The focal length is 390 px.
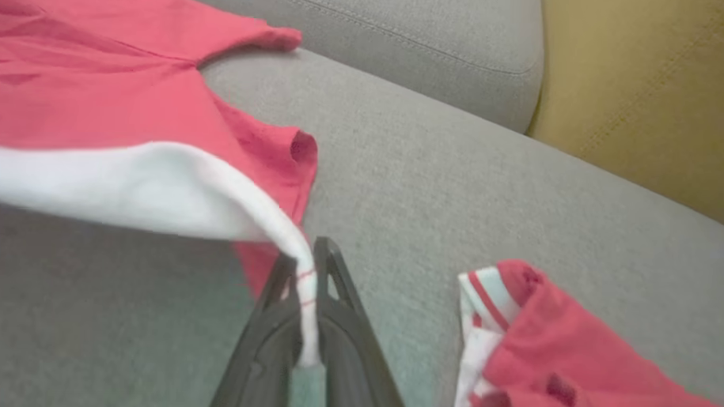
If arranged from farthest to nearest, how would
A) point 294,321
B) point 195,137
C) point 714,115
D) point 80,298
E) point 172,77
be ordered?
1. point 714,115
2. point 172,77
3. point 195,137
4. point 80,298
5. point 294,321

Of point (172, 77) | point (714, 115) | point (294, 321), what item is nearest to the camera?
point (294, 321)

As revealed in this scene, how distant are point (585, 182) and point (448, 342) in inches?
7.20

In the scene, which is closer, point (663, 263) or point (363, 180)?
point (363, 180)

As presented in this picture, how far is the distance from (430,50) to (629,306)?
1.017 feet

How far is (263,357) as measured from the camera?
6.7 centimetres

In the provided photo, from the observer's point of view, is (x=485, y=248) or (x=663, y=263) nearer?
(x=485, y=248)

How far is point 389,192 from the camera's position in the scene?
21.0 cm

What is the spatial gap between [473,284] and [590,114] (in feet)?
1.10

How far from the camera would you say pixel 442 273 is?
18.6cm

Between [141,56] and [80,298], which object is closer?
[80,298]

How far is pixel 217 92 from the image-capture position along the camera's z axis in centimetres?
22.3

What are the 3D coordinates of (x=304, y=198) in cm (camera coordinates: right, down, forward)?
(-2.7, -0.2, 18.0)

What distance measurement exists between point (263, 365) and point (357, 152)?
170 millimetres

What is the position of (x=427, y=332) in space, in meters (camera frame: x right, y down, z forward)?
(0.027, 0.054, 0.165)

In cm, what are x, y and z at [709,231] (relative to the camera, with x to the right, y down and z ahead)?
(25.0, 2.0, 31.0)

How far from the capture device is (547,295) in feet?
0.48

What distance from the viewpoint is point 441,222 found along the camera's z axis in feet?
0.68

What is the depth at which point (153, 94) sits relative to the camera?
18.3 cm

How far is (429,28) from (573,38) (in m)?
0.18

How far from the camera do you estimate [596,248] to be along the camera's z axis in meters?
0.24

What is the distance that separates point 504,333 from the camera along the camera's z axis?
0.517 feet

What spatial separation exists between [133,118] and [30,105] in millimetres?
44
